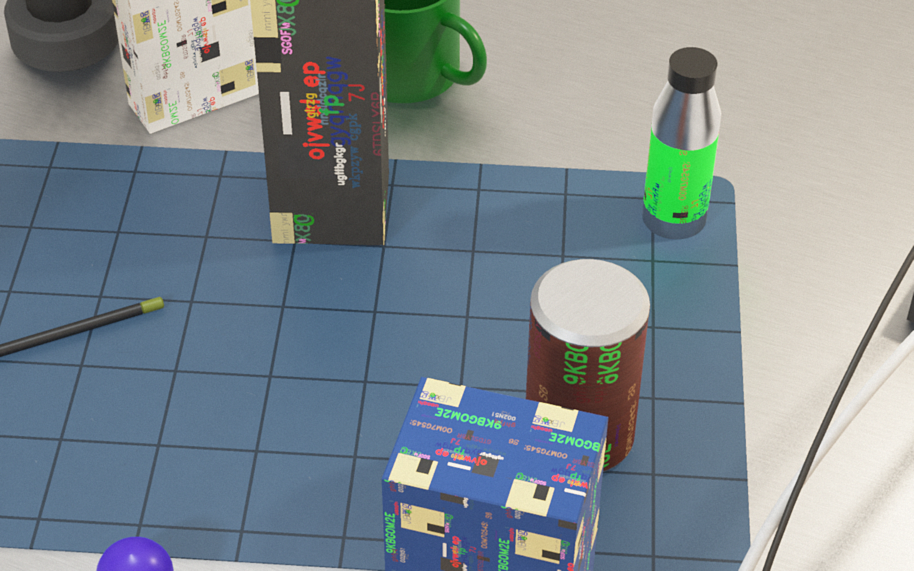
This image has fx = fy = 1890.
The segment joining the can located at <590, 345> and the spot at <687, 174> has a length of 0.22 m.
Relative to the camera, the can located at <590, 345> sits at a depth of 1.02 m.
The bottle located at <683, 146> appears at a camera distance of 1.19 m.
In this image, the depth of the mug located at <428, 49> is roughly 1.31 m.
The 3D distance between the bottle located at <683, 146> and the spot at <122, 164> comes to 0.39 m.
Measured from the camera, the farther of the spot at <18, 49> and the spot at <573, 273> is the spot at <18, 49>.
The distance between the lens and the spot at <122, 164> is 1.29 m.
